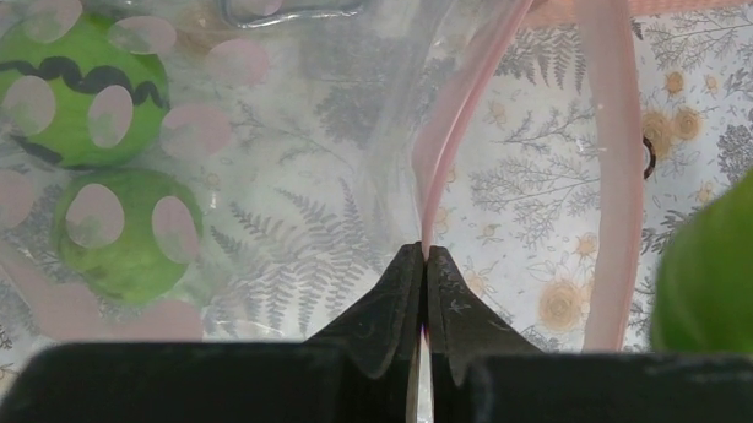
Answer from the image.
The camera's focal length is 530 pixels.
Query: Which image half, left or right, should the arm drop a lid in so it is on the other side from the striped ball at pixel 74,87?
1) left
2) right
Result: 2) right
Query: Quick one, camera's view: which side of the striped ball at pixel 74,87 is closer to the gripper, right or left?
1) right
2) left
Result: 1) right
